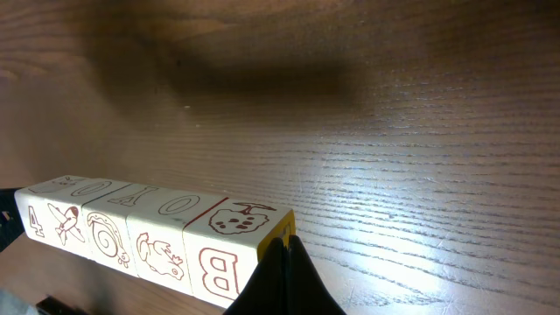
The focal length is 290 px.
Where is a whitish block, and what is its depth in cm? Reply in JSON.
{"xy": [228, 236], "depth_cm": 9.8}
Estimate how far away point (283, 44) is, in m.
0.18
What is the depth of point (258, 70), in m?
0.19
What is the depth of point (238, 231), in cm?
10.1
